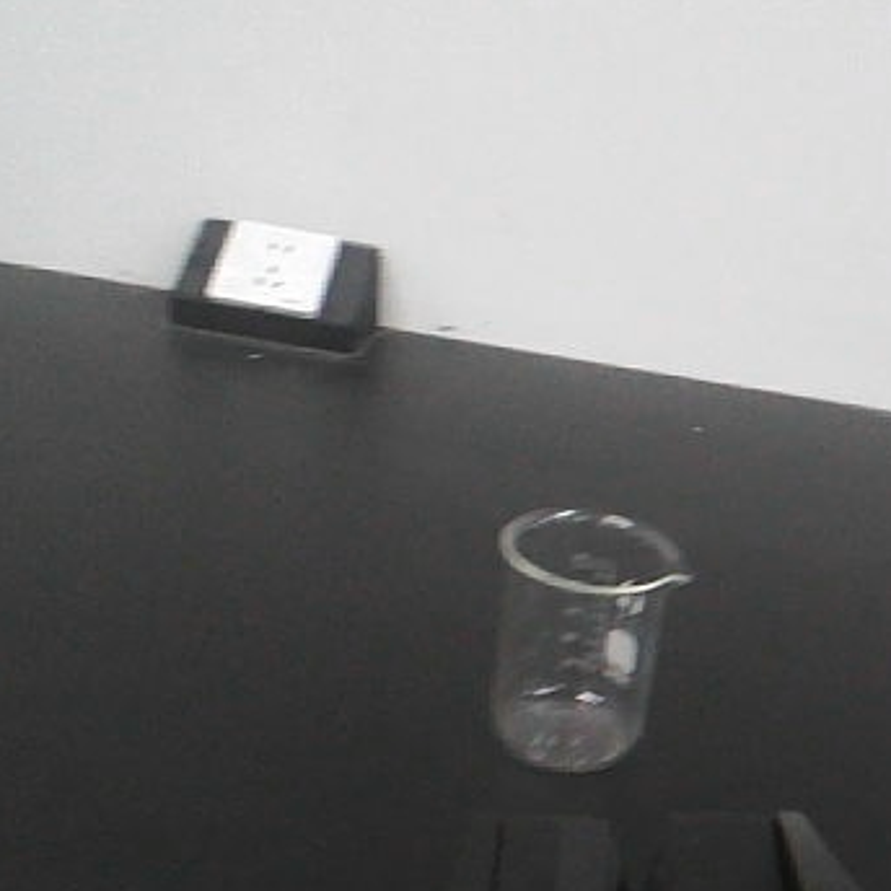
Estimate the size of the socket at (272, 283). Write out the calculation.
True size ≈ 14.7 cm
Endpoints: (186, 268), (375, 301)
Size in pixels = √((375 - 186)² + (301 - 268)²) = 192 px
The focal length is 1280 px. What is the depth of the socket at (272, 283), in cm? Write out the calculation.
Distance from the camera = focal length × true size / size in pixels = 1280 × 14.7 / 192 = 98.0 cm
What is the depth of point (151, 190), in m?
1.053
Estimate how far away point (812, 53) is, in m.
0.978
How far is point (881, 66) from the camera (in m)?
0.981
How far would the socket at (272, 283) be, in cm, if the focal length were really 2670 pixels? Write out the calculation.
Distance from the camera = focal length × true size / size in pixels = 2670 × 14.7 / 192 = 204.4 cm
